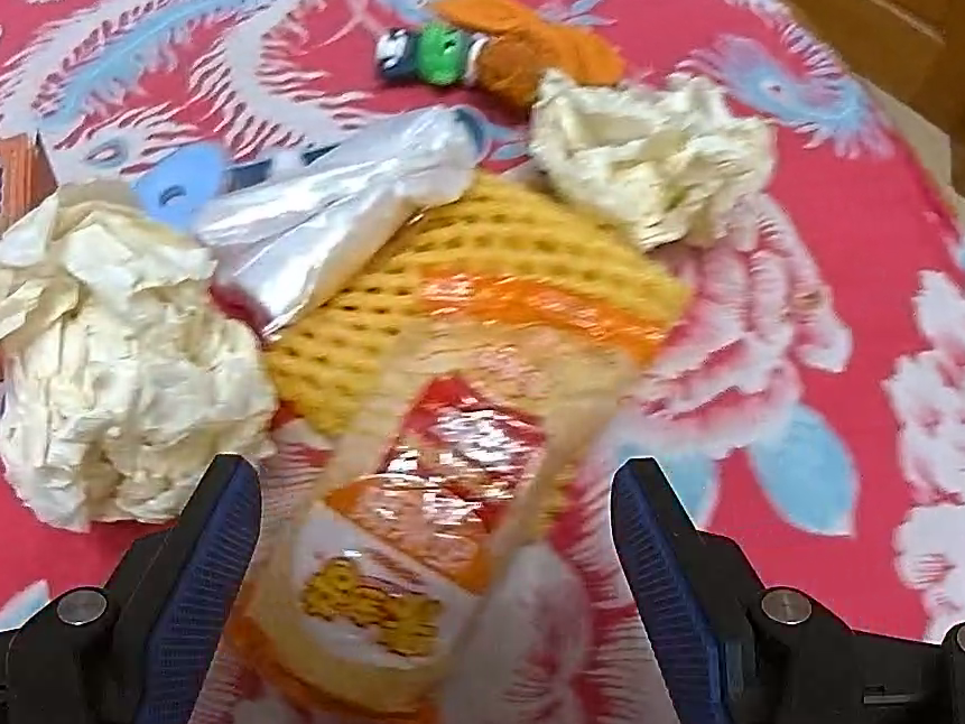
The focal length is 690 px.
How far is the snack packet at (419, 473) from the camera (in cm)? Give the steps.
Physical span ≈ 4.1 cm
Endpoints: (346, 431), (530, 537)
Span in the image = √((530 − 346)² + (537 − 431)²) = 212 px
Depth = focal length × physical span / span in the image = 690 × 4.1 / 212 = 13.3 cm
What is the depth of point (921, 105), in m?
1.244
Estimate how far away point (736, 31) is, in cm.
29.7
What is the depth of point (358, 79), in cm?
24.6
